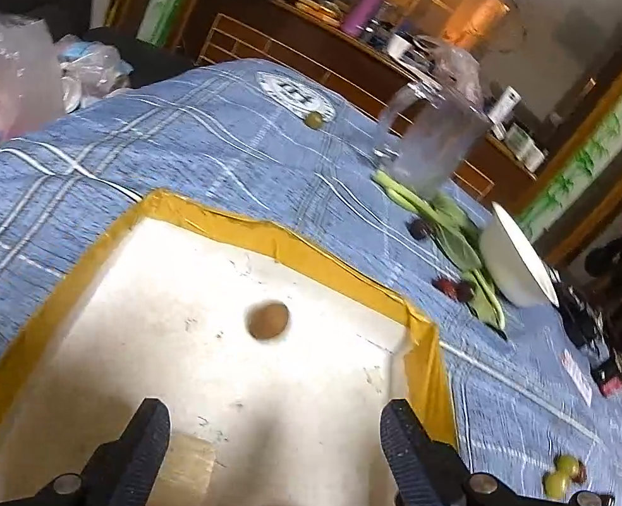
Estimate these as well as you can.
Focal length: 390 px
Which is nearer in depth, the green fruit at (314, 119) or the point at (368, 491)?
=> The point at (368, 491)
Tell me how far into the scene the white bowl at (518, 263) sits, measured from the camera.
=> 393 mm
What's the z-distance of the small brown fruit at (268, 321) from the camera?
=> 207 mm
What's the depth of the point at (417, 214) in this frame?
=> 451 mm
